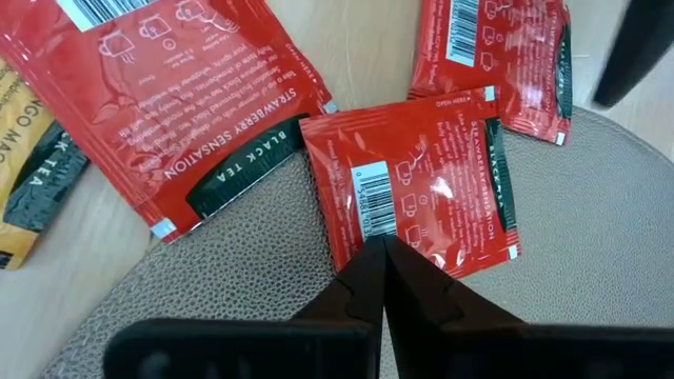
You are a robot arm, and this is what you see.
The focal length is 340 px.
<question>What distance is the surface at (579, 279) from the camera at? Round it. Don't use digits.</question>
<answer>Five inches.</answer>
<question>The surface at (490, 81) closer than the surface at (299, 178)?</question>
<answer>No.</answer>
<question>How distant is the surface at (490, 81) from the surface at (234, 234)? Round it. Don't use digits.</question>
<answer>Four inches.</answer>
<question>Say the depth of the surface at (324, 108). Round it. Don't use digits.</question>
<answer>Four inches.</answer>
